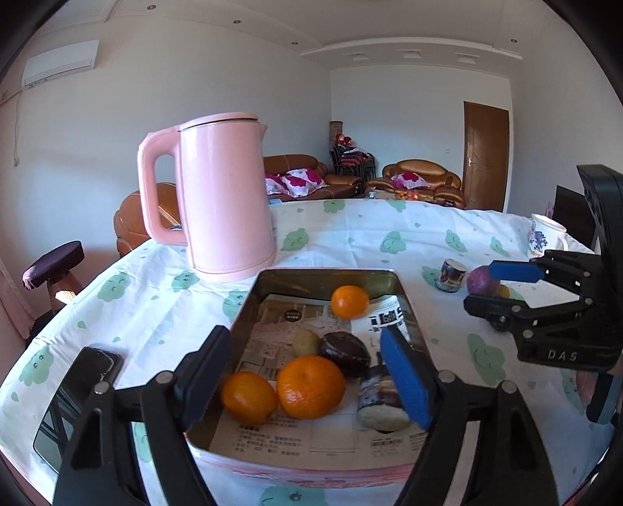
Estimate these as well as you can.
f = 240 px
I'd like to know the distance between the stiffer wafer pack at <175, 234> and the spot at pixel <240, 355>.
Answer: The camera can't see the stiffer wafer pack from here.
